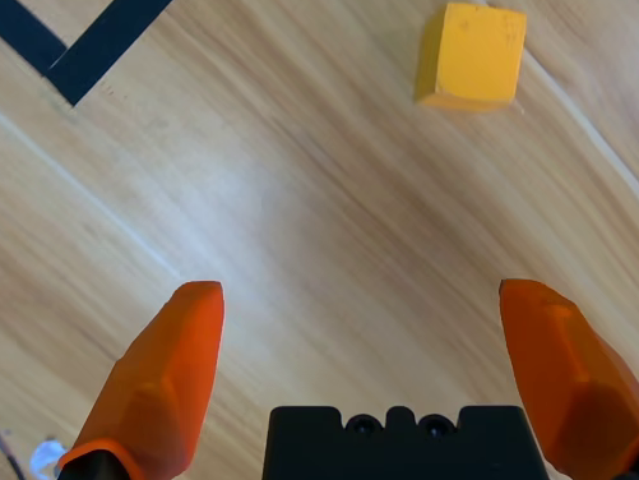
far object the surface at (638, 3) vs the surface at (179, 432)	surface at (638, 3)
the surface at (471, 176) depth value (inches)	10.9
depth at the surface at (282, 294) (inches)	11.1
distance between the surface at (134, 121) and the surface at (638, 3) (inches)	10.8
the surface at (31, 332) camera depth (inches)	11.0
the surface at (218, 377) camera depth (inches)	11.3
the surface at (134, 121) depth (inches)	10.5
